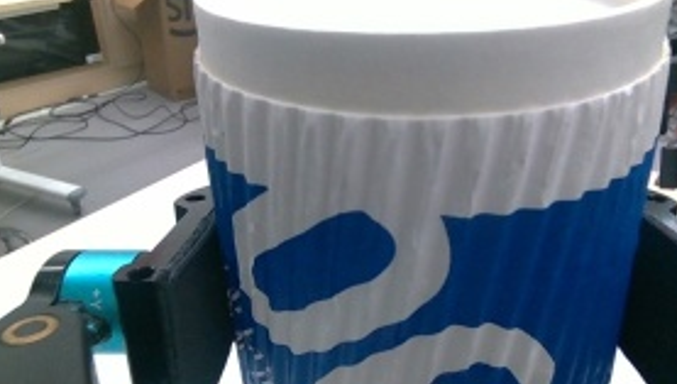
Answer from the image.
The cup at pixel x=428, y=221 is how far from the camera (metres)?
0.060 metres, roughly.
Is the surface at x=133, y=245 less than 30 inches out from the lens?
yes
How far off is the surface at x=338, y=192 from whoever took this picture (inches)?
2.4 inches from the camera.
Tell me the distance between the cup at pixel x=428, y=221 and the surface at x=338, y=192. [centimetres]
About 1.1 centimetres, straight-line.
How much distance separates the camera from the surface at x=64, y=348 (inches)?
Depth: 2.5 inches.
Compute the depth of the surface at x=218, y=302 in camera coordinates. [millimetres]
Approximately 88 millimetres.
